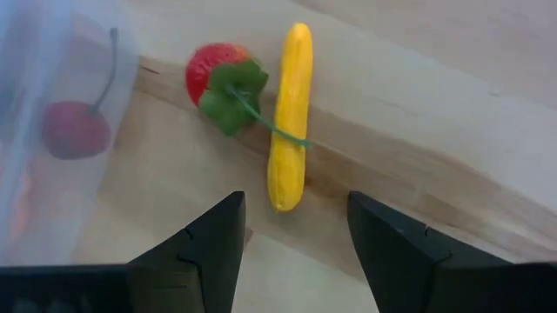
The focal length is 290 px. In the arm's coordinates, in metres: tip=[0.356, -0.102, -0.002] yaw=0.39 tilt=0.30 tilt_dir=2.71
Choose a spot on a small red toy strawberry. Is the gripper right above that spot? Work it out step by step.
Small red toy strawberry: pixel (227, 77)
Spot straight below the gripper: (306, 200)
Error right in the image ≈ -0.024 m
Error up in the image ≈ 0.045 m
Image right, in the arm's axes = (cos(yaw), sin(yaw)) = (cos(0.39), sin(0.39)) = (0.925, 0.380)
Image up, in the arm's axes = (-sin(yaw), cos(yaw)) = (-0.380, 0.925)
Move = error right × image right + error up × image up = -0.024 × (0.925, 0.380) + 0.045 × (-0.380, 0.925) = (-0.039, 0.033) m
Target = tip + move = (0.356, -0.102) + (-0.039, 0.033) = (0.317, -0.069) m
Length of the move = √((-0.039)² + 0.033²) = 0.051 m
Lined up (within 0.02 m)? 0.051 ≥ 0.02, so no
